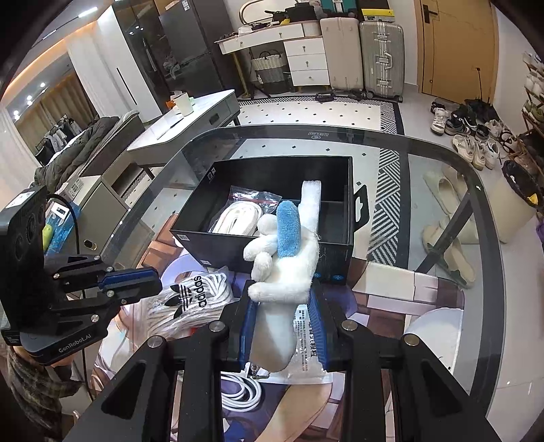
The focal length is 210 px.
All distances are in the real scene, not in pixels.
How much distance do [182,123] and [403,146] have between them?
1002 millimetres

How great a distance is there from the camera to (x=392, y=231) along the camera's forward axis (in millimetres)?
695

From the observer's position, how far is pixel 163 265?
26.7 cm

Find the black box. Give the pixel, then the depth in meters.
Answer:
(272,163), 0.238 meters

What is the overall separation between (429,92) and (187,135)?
7.397 feet

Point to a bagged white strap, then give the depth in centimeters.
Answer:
(238, 214), 25.8 centimeters

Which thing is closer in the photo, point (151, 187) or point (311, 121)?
point (151, 187)

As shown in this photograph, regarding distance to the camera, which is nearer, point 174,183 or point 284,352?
point 284,352

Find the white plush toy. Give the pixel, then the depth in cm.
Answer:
(286,272), 11.2 cm

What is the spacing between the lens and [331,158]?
218 mm

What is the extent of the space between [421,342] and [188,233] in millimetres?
196

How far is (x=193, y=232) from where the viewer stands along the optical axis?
0.18m

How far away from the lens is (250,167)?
0.25 meters

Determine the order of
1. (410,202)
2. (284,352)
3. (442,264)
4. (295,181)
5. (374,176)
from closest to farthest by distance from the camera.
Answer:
(284,352)
(295,181)
(442,264)
(410,202)
(374,176)

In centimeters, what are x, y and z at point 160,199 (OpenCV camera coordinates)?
(-28.2, -8.5, 42.1)

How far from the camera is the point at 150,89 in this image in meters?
1.91

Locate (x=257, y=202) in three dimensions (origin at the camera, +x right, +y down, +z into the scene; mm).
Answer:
(-32, -43, 271)

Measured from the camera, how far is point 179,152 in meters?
0.47

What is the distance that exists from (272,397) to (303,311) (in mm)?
93

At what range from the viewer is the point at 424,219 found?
0.69 m
